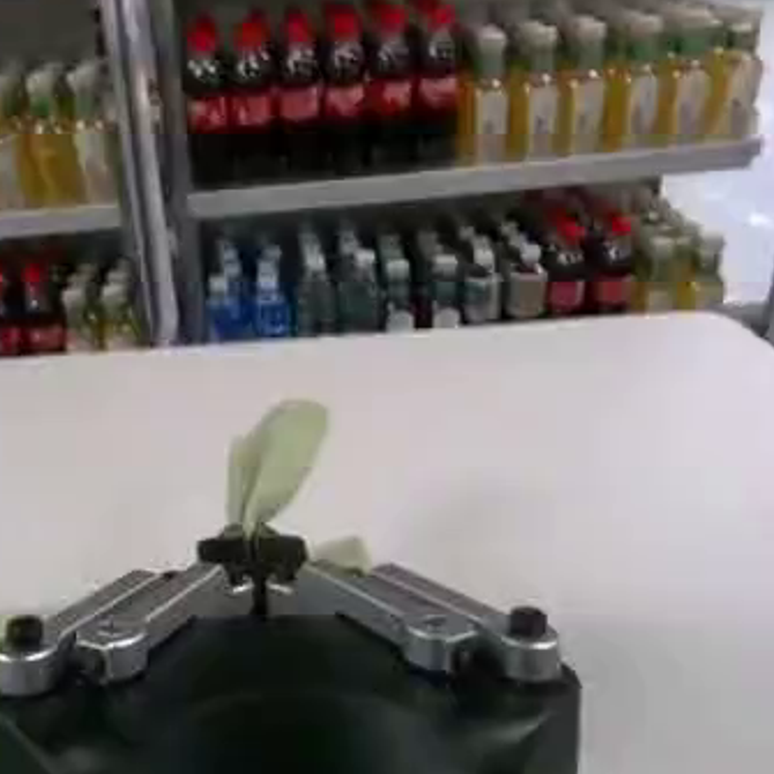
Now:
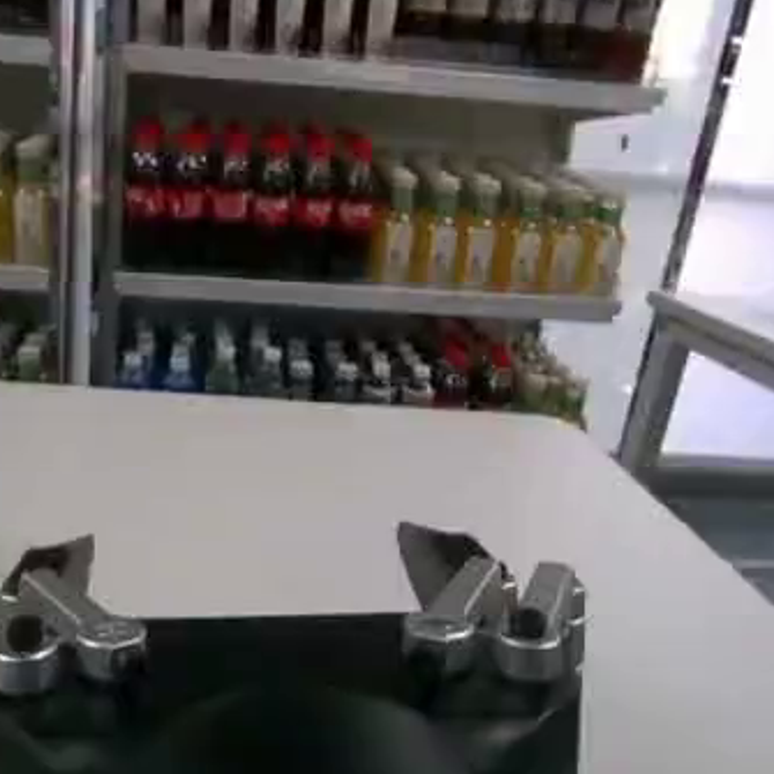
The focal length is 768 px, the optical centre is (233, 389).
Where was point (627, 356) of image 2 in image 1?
[767, 198]
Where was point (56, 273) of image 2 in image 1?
[127, 206]
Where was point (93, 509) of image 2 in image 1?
[190, 493]
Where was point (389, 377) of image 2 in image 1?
[493, 264]
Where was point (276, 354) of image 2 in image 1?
[368, 257]
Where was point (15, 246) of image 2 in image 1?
[82, 184]
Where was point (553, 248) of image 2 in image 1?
[674, 90]
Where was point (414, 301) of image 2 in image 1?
[515, 177]
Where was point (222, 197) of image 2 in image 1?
[290, 95]
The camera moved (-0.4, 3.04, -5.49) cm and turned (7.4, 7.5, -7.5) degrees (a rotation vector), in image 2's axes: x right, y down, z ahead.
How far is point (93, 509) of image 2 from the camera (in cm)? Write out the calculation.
In image 1: (190, 493)
Lens distortion: small
Corrected for the turn = (190, 493) rotated by (-7.4, -7.5, 7.5) degrees = (65, 585)
Shift in y = 585 - 509 = 76 px
Pixels from centre = 585 - 389 = 196 px
Depth = (focal length * move down - pixels from centre * move ahead) / shift = (768 * 3.04 - 196 * (-5.49)) / 76 = (2334.72 - (-1076.04)) / 76 = 3410.76 / 76 = 44.9 cm
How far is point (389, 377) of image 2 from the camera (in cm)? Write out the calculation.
In image 1: (493, 264)
Lens distortion: small
Corrected for the turn = (493, 264) rotated by (-7.4, -7.5, 7.5) degrees = (390, 394)
Shift in y = 394 - 377 = 17 px
Pixels from centre = 394 - 389 = 5 px
Depth = (focal length * move down - pixels from centre * move ahead) / shift = (768 * 3.04 - 5 * (-5.49)) / 17 = (2334.72 - (-27.45)) / 17 = 2362.17 / 17 = 139.0 cm
